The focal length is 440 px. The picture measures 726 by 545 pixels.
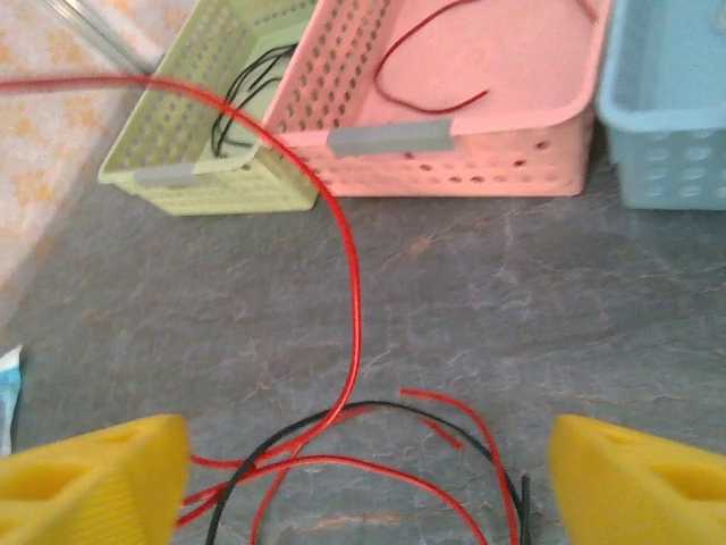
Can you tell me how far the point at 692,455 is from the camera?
72mm

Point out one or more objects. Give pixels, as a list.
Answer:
- black strand (374, 405)

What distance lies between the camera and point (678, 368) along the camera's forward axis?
0.208m

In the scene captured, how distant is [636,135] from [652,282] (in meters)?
0.082

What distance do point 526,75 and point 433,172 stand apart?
4.61 inches

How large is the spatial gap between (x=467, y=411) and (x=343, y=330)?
0.102m

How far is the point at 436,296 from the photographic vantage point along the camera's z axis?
11.22 inches

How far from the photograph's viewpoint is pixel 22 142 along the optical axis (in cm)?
62.4

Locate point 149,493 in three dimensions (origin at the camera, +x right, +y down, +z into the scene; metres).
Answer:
(-0.039, 0.040, 0.079)

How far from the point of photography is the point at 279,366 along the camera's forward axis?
320 millimetres

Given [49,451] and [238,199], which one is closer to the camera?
[49,451]

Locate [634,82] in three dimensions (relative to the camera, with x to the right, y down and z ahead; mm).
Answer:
(151, -105, 248)

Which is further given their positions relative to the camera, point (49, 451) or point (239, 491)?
point (239, 491)

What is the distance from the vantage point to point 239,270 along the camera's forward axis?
0.386 m

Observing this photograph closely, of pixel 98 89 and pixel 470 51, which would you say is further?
pixel 98 89

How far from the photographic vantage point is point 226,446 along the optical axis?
1.021ft

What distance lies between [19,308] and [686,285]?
68.9cm

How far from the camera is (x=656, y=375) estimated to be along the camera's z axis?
0.210 m
